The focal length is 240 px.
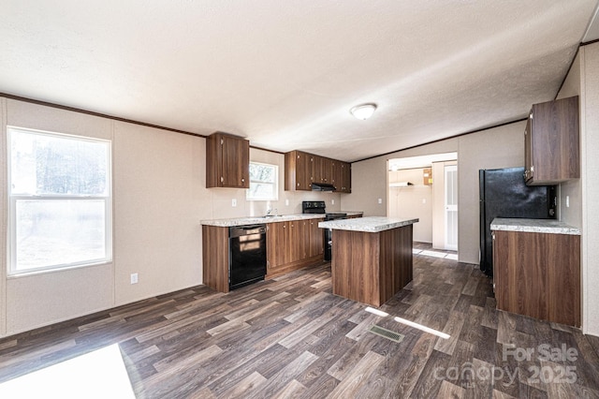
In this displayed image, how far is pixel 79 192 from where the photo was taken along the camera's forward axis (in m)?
2.72

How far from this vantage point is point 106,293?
2.85 m

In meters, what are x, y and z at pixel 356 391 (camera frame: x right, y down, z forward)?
(0.37, 1.24, 1.56)

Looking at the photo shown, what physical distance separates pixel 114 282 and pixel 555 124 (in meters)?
5.03

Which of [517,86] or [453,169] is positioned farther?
[453,169]

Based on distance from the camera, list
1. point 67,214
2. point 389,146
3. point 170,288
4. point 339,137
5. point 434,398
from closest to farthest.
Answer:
point 434,398 < point 67,214 < point 170,288 < point 339,137 < point 389,146

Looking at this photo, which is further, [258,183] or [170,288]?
[258,183]

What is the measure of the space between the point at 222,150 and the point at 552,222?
4.43m

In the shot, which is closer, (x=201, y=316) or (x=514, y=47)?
(x=514, y=47)

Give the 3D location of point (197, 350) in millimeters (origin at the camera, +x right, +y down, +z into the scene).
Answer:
(-852, 1269, 2027)

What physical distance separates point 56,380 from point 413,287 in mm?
3802

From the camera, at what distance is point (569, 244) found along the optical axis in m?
2.31

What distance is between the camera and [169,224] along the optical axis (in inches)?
134

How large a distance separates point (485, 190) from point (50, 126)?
5843 mm

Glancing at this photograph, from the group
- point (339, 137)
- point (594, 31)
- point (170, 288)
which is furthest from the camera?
point (339, 137)

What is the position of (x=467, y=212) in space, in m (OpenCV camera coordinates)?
(3.24, 0.24, 4.66)

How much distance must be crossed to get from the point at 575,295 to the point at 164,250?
460cm

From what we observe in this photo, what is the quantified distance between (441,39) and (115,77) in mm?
2689

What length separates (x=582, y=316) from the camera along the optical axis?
7.17ft

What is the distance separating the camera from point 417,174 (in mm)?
7082

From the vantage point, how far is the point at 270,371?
1.76m

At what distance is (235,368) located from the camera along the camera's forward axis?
5.91ft

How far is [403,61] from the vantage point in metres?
2.13
